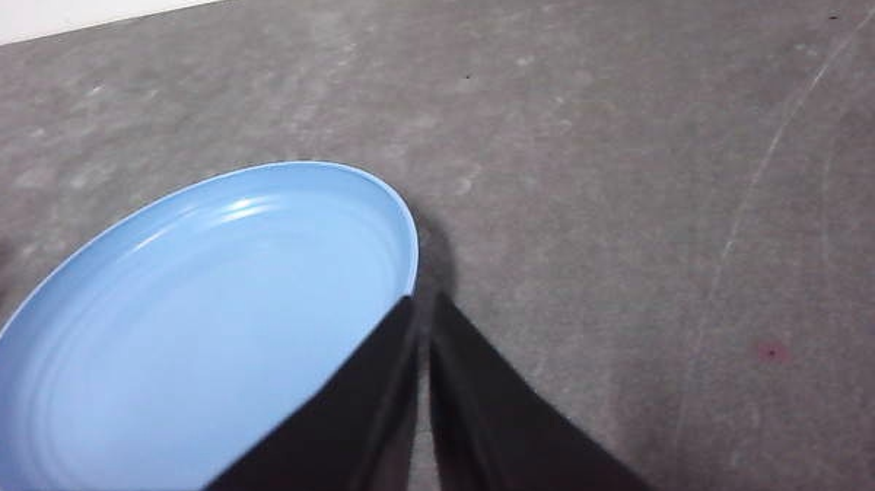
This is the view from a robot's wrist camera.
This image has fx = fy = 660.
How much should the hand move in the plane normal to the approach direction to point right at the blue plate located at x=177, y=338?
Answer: 113 mm left, 116 mm down
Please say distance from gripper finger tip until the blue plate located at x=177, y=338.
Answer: approximately 222 mm
